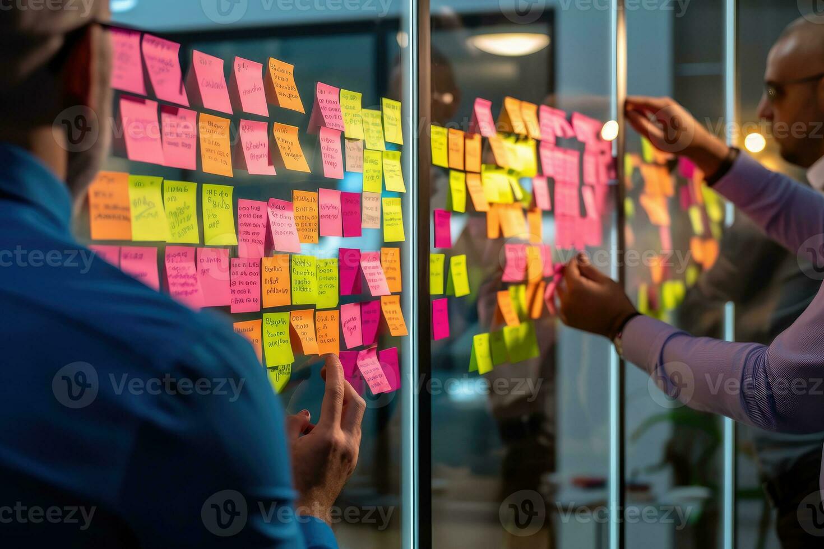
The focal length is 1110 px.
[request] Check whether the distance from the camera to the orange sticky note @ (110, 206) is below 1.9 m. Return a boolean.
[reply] True
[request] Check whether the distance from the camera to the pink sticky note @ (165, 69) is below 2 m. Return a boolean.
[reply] True
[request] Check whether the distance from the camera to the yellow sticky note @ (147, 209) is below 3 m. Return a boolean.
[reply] True
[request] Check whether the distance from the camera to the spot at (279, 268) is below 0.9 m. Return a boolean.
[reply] False
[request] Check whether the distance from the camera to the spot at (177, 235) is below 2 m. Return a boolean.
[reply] True
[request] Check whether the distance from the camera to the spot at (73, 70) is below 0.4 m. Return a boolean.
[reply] False
